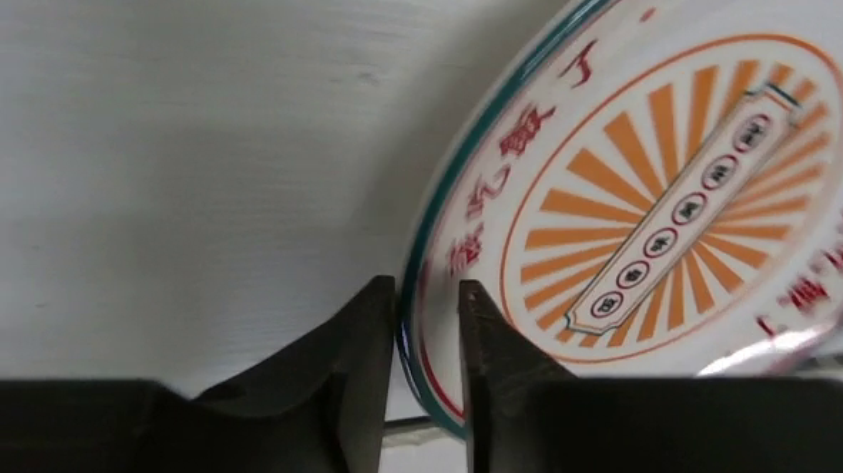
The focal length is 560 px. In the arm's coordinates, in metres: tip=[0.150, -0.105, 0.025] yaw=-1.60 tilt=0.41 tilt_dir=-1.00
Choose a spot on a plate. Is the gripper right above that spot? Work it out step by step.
Plate: pixel (673, 193)
Going straight down, the gripper lands at: (420, 278)
Offset right in the picture ≈ 0.080 m
Offset up in the picture ≈ 0.010 m
Picture right, in the arm's axes = (cos(yaw), sin(yaw)) = (cos(-1.60), sin(-1.60)) = (-0.029, -1.000)
Picture up, in the arm's axes = (-sin(yaw), cos(yaw)) = (1.000, -0.029)
Move = offset right × picture right + offset up × picture up = 0.080 × (-0.029, -1.000) + 0.010 × (1.000, -0.029) = (0.008, -0.080) m
Goal = tip + move = (0.150, -0.105) + (0.008, -0.080) = (0.158, -0.185) m
Length of the move = √(0.008² + (-0.080)²) = 0.080 m
Lined up (within 0.02 m)? 0.080 ≥ 0.02, so no
